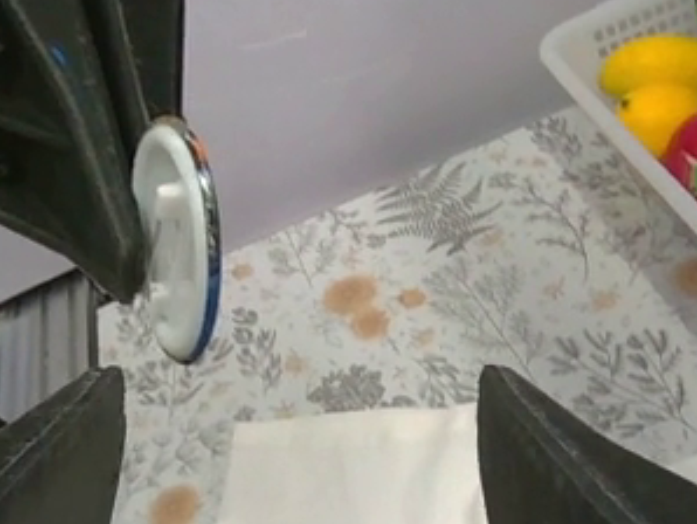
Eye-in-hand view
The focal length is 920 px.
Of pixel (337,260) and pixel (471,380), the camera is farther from pixel (337,260).
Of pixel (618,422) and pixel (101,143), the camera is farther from pixel (618,422).
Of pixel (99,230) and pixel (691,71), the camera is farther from pixel (691,71).
